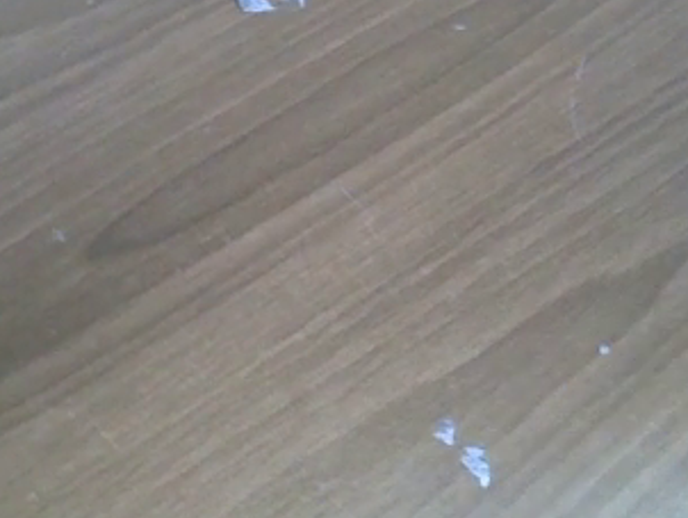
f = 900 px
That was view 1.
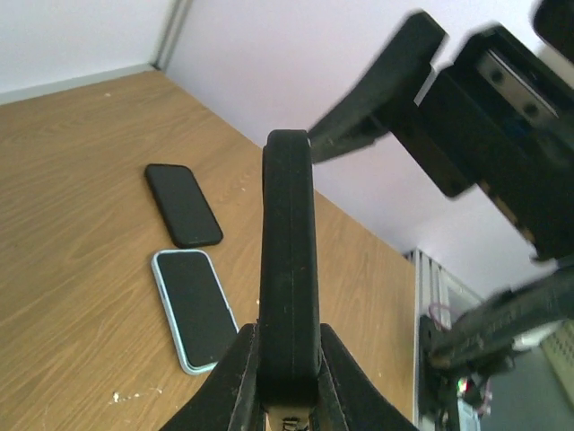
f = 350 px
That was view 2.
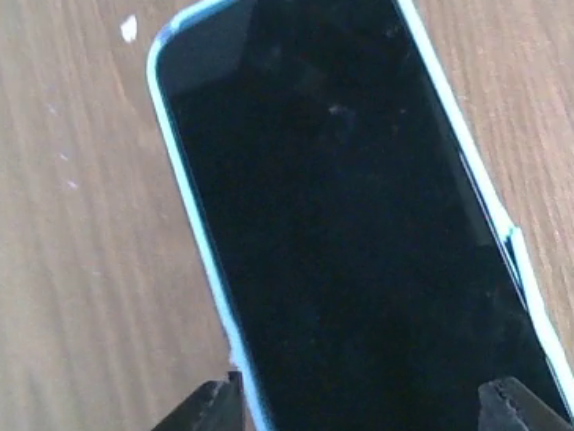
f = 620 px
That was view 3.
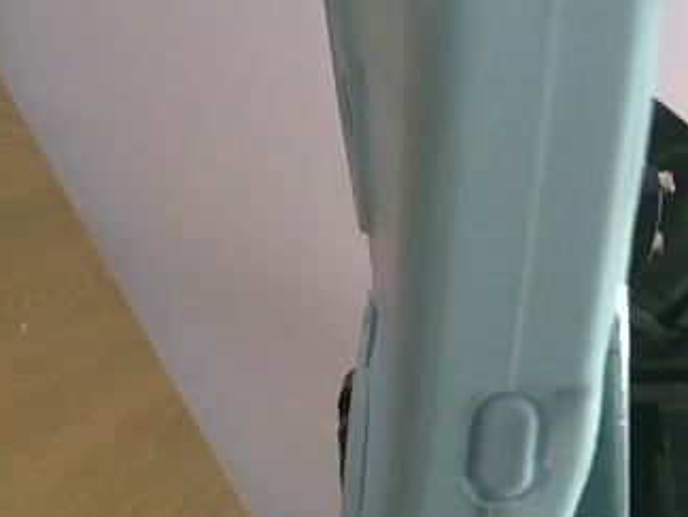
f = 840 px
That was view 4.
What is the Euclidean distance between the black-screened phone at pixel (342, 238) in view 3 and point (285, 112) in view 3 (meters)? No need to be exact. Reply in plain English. approx 0.04 metres
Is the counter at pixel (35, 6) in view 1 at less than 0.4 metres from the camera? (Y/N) Y.
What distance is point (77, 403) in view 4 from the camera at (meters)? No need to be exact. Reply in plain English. 0.56 metres or so.
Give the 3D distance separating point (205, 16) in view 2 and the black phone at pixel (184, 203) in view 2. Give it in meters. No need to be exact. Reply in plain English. Somewhere around 0.43 metres.
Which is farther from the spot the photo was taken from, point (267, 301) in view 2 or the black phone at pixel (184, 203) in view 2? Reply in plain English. The farther one is the black phone at pixel (184, 203) in view 2.
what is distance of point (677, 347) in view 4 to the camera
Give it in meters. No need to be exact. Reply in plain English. Around 0.28 metres.
